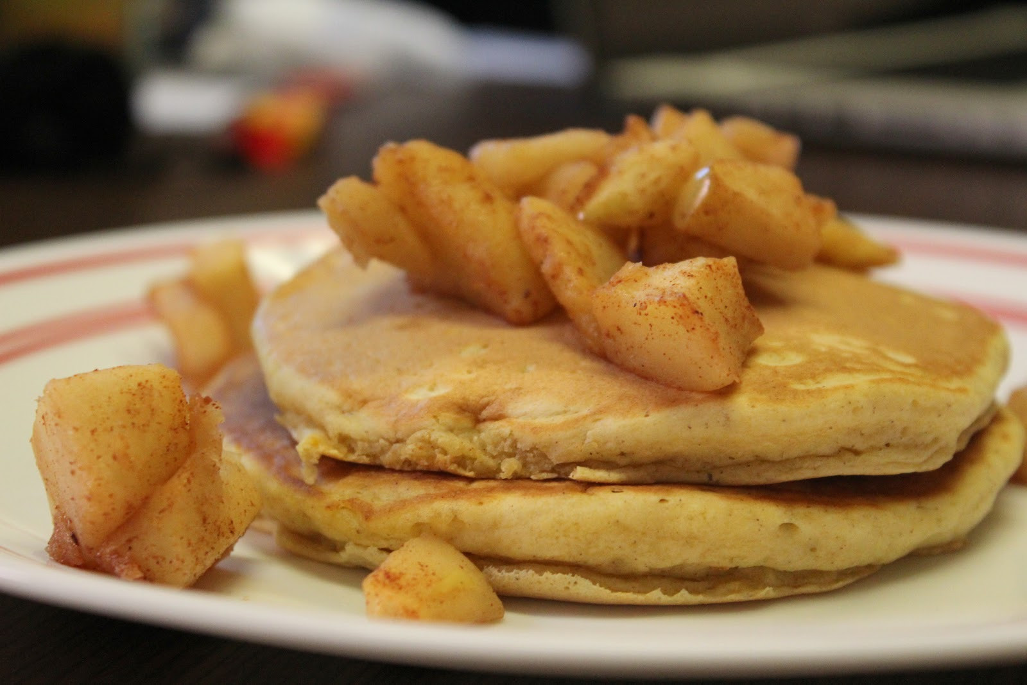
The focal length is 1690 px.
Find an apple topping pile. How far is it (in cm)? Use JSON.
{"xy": [606, 232], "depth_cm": 26.0}
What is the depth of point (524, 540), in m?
0.229
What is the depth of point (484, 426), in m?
0.236
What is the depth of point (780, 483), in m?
0.240
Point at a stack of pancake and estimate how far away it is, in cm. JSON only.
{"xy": [621, 445], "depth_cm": 23.0}
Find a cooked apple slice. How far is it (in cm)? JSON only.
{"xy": [137, 476], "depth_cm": 22.1}
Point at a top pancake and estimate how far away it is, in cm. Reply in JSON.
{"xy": [608, 414], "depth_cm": 23.1}
